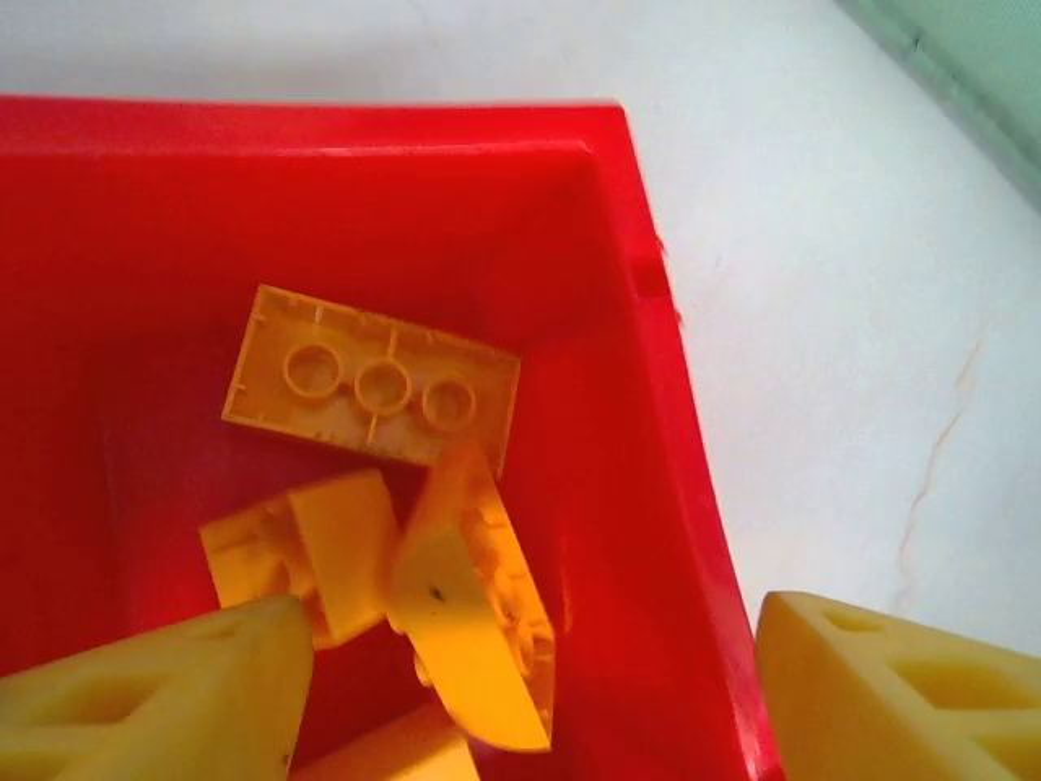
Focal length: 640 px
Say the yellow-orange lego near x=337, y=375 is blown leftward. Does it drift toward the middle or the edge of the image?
The edge
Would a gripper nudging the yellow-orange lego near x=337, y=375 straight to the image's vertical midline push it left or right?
Right
